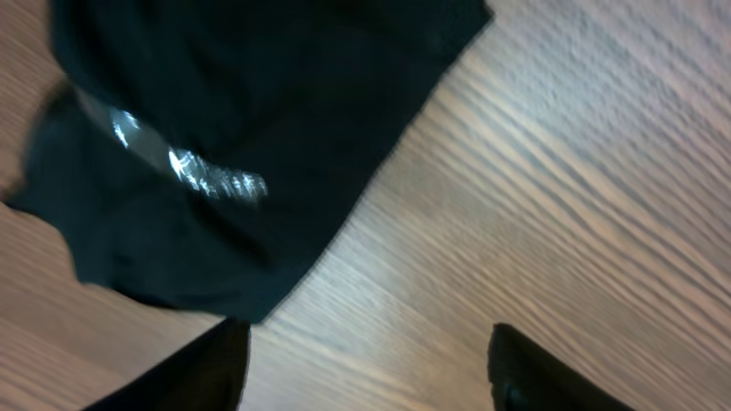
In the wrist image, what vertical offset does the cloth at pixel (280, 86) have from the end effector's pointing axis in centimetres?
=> 4.9 up
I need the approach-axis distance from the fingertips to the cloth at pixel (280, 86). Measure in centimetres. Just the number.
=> 9.5
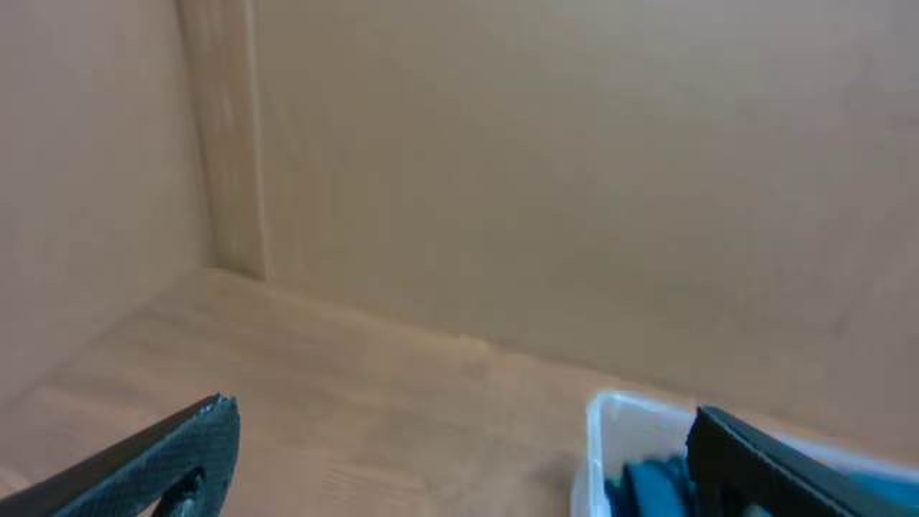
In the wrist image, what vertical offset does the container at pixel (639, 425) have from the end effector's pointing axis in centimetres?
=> 28.7 down
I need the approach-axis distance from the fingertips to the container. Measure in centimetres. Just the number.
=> 27.9
